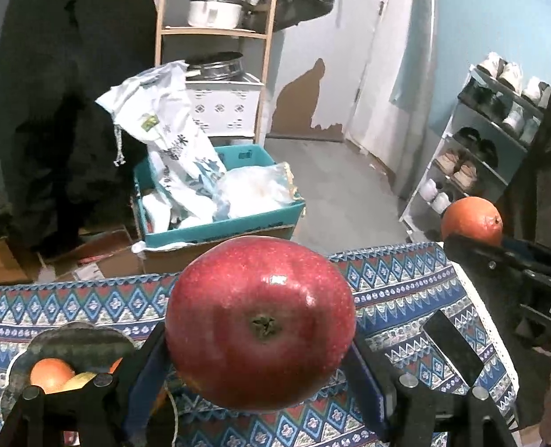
Question: What's the z-distance of the big red apple at x=261, y=323 from the camera?
(a) 73 mm
(b) 114 mm
Answer: a

Question: How far away from the viewer does the wooden shelf at x=216, y=31 sit?
(a) 565 mm
(b) 1085 mm
(c) 2083 mm
Answer: a

Question: The teal box at x=212, y=225 or the orange at x=471, y=221, farther from camera?
(a) the orange
(b) the teal box
Answer: b

Question: How far does the spot at x=211, y=209 lie from the point of view of this shot?
(a) 1066 mm
(b) 571 mm
(c) 1991 mm
Answer: b

Question: How do the spot at x=361, y=149 and the spot at x=412, y=351 compare, which is closer to the camera?
(a) the spot at x=412, y=351
(b) the spot at x=361, y=149
Answer: a

Question: Depth to the dark bowl at x=79, y=342, please.
(a) 267 mm
(b) 448 mm
Answer: a

Question: What is the depth value of the spot at x=295, y=209?
(a) 1249 mm
(b) 599 mm
Answer: b

Question: Estimate the distance between the camera and the spot at x=389, y=77.
(a) 1473 mm
(b) 791 mm
(c) 425 mm
Answer: a

